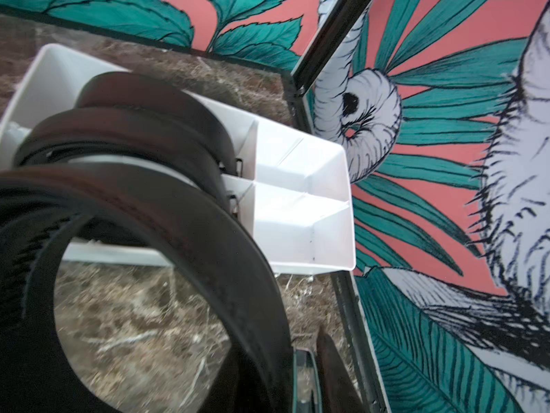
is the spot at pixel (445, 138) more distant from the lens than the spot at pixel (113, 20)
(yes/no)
No
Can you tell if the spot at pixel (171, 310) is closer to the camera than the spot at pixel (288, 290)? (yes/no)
Yes
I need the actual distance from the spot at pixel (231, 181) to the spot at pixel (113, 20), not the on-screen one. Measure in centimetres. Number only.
29.5
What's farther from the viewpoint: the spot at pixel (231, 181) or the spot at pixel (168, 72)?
spot at pixel (168, 72)
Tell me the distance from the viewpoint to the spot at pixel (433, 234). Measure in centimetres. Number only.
29.1
